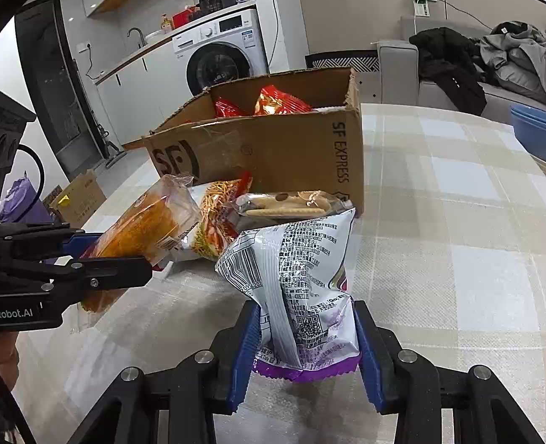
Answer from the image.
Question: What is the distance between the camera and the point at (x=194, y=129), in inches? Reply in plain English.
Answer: The point at (x=194, y=129) has a depth from the camera of 8.4 inches.

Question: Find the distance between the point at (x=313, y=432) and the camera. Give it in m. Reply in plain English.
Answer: The point at (x=313, y=432) sits 0.113 meters from the camera.

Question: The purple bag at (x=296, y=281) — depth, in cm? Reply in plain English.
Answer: The distance from the camera to the purple bag at (x=296, y=281) is 10.6 centimeters.

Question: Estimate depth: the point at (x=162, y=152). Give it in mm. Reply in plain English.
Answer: The estimated depth of the point at (x=162, y=152) from the camera is 243 millimeters.

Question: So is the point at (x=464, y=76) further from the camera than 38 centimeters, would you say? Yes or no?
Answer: Yes

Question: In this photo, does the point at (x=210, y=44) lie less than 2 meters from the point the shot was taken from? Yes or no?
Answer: Yes

